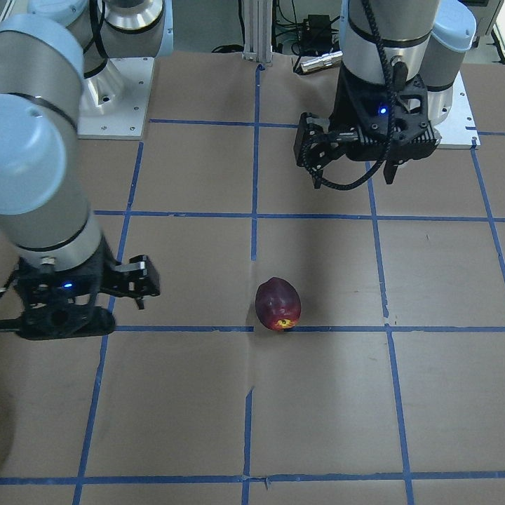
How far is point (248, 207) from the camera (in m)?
0.983
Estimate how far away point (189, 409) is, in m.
0.779
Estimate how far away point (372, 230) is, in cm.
96.9
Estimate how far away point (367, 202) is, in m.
0.999
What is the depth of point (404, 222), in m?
0.984
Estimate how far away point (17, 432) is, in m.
0.749
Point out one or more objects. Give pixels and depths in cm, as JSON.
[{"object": "aluminium frame post", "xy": [258, 14], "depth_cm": 109.0}]
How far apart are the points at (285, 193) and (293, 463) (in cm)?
51.4
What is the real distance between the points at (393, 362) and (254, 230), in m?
0.359
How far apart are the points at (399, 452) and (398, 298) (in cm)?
26.7
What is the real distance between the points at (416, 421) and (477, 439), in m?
0.097
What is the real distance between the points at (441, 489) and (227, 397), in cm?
35.8
